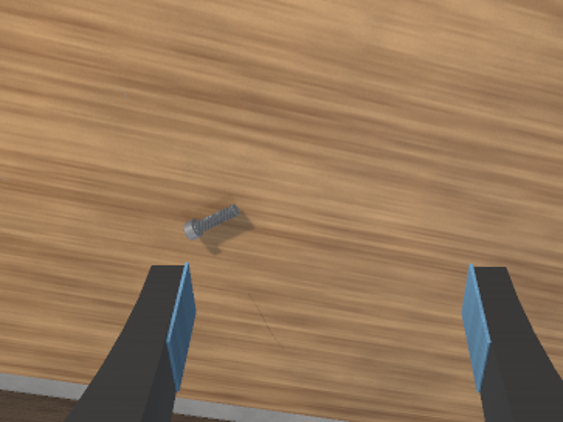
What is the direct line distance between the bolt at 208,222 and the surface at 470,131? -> Around 13.1 cm.
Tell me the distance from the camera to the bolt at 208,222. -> Around 33.8 cm.
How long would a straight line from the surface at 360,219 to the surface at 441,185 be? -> Around 4.4 cm.
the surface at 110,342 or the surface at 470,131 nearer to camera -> The surface at 470,131.
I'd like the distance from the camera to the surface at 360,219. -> Around 34.2 cm.
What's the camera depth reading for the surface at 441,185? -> Around 32.6 cm.
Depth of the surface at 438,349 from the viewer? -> Around 40.4 cm.
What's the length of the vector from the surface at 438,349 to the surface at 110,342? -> Around 18.7 cm.
